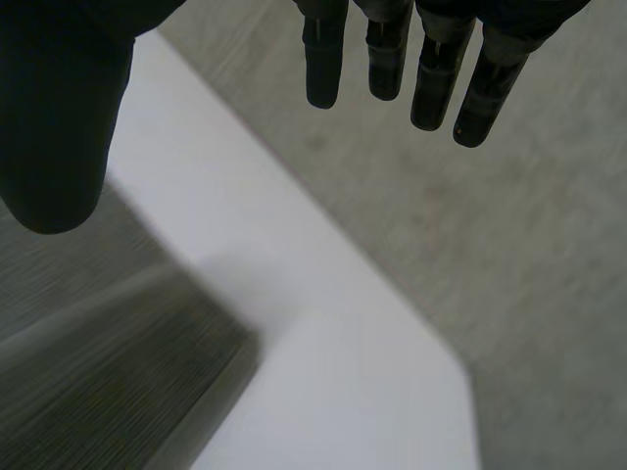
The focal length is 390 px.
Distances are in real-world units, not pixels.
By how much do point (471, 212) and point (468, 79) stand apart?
190mm

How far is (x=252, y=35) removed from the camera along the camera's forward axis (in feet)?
2.023

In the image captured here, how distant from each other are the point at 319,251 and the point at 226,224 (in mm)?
162

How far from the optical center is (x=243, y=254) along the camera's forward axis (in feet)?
1.263

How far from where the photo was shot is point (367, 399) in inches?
14.33

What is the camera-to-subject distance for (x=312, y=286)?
0.436 metres

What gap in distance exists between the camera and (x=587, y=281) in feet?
1.809

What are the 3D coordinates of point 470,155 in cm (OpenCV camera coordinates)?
(23.4, -11.2, 56.0)

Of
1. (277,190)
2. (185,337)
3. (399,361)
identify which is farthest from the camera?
(277,190)

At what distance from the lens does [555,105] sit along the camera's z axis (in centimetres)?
51.3

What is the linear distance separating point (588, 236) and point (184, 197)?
540mm

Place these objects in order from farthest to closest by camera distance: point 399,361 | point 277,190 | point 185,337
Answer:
1. point 277,190
2. point 399,361
3. point 185,337

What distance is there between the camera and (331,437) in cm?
29.5

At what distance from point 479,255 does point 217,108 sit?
0.474 m

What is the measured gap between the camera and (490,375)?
2.058 ft

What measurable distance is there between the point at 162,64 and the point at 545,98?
551 mm

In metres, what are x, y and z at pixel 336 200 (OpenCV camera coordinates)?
(0.044, -0.052, 0.638)

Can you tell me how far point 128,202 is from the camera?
0.318 meters

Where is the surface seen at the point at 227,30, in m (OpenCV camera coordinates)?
(-0.134, -0.329, 0.627)

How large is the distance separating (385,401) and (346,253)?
253 mm

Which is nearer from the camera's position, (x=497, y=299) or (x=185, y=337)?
(x=185, y=337)

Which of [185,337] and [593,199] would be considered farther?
[593,199]
